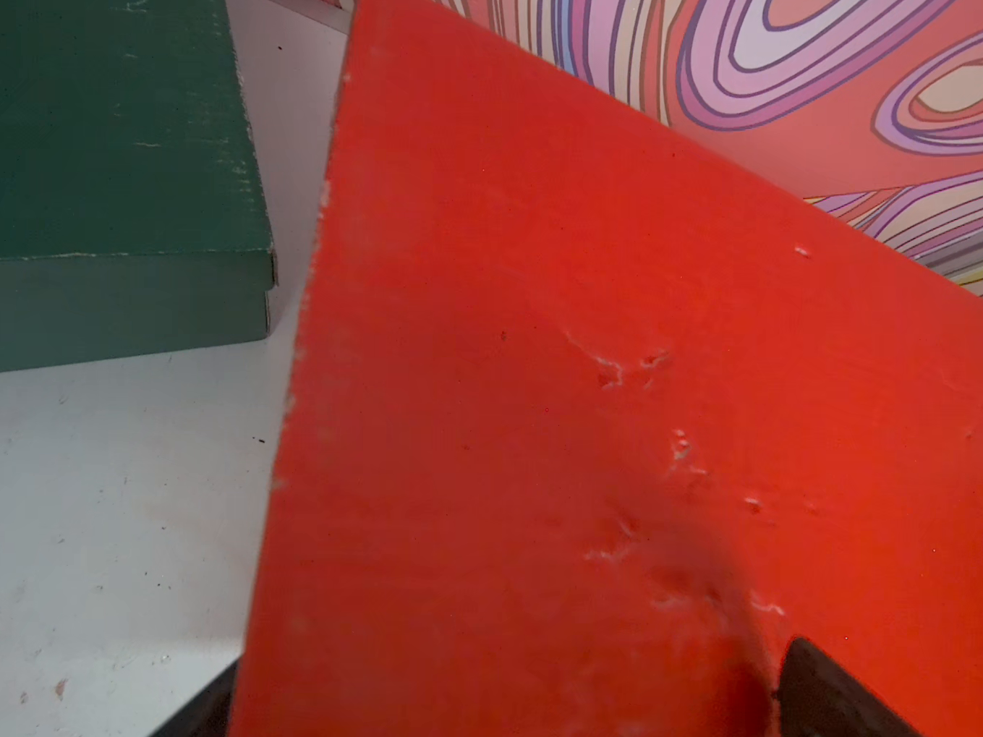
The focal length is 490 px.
Q: Before grasping the green shoebox, what lateral and vertical alignment move is needed? No need to be exact.
A: Left by 163 millimetres; up by 61 millimetres.
Q: How far is the green shoebox beyond where the jaws currently end, along the gripper axis? No need to be exact.
A: 109 millimetres.
